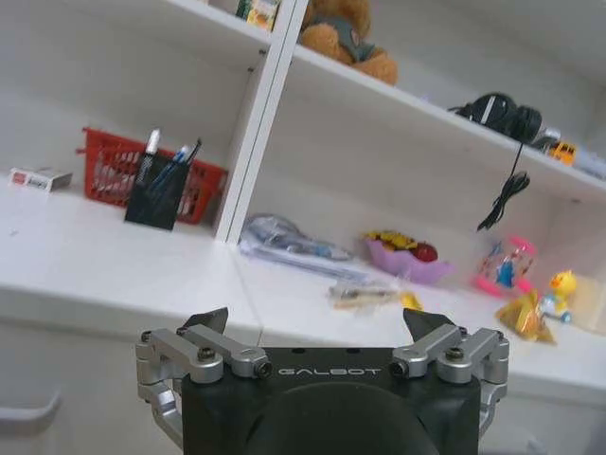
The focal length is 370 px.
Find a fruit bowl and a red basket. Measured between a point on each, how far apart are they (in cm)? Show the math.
Fruit bowl: pixel (401, 264), depth: about 80.7 cm
Red basket: pixel (112, 155), depth: about 61.0 cm
Gap across the image: about 56.7 cm
Depth gap = 80.7 - 61.0 = 19.7 cm
Straight-line distance = sqrt(gap across the image^2 + depth gap^2) = sqrt(56.7^2 + 19.7^2) = 60.0 cm
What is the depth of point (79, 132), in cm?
74.7
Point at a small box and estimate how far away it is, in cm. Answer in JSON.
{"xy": [47, 179], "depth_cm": 59.1}
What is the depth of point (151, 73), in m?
0.761
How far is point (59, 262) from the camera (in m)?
0.321
